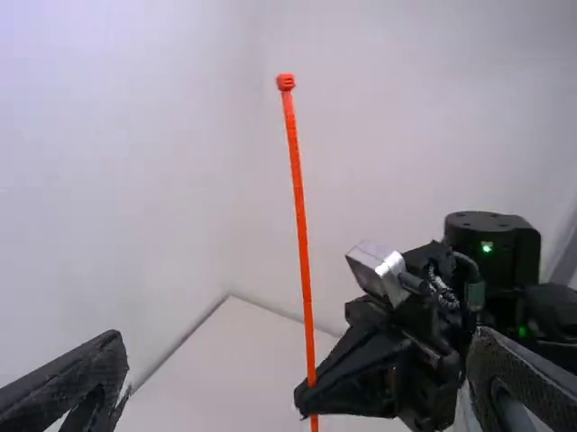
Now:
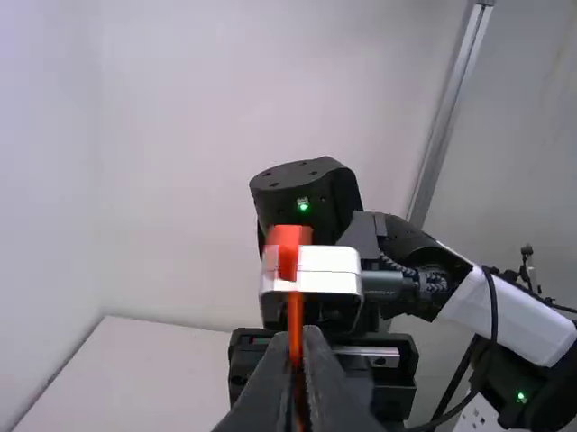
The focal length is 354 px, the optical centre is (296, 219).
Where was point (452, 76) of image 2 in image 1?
out of view
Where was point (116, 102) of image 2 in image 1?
[271, 105]
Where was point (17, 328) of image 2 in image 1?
[170, 289]
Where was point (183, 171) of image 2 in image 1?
[318, 173]
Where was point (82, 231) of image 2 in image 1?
[225, 217]
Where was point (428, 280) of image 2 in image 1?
moved
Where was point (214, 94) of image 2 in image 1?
[359, 103]
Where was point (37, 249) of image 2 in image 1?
[193, 226]
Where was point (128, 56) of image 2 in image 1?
[287, 65]
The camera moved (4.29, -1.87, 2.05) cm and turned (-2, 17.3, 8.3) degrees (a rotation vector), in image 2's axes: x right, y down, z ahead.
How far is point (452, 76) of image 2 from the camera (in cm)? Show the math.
In image 1: out of view, so can't triangulate
Depth by eye ≈ 76.3 cm
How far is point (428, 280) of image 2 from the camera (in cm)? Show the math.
In image 1: it moved, so can't triangulate
Depth by eye ≈ 25.8 cm
